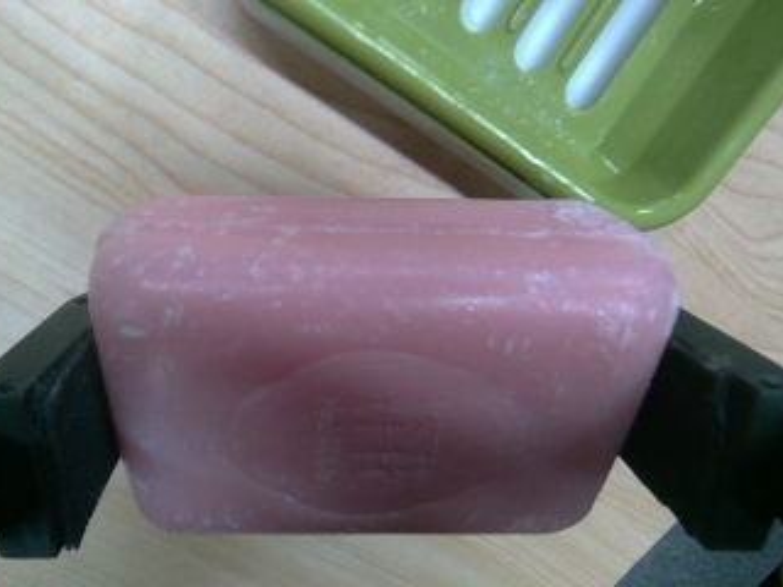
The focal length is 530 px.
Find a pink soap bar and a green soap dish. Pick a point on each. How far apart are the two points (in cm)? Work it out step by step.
Pink soap bar: at (378, 358), depth ≈ 6.3 cm
Green soap dish: at (605, 99), depth ≈ 14.1 cm
Offset across the image ≈ 9.0 cm
Depth offset = 14.1 - 6.3 = 7.8 cm
Straight-line distance = sqrt(offset across the image^2 + depth offset^2) = sqrt(9.0^2 + 7.8^2) = 11.9 cm
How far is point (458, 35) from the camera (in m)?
0.133
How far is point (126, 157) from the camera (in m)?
0.146
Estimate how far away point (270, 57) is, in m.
0.141
